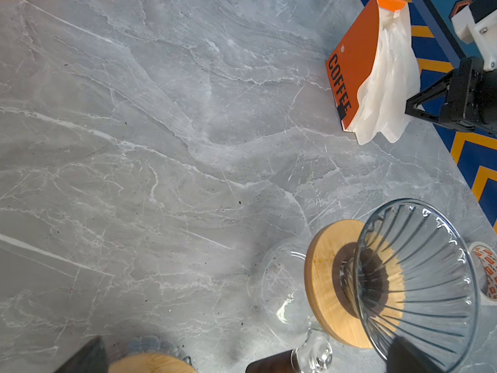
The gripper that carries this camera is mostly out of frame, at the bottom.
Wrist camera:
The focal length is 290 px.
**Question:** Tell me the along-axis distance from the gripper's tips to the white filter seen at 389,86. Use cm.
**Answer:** Approximately 36.3 cm.

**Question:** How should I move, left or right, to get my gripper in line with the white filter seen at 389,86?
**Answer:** Right.

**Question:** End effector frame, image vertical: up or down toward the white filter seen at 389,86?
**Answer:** Up.

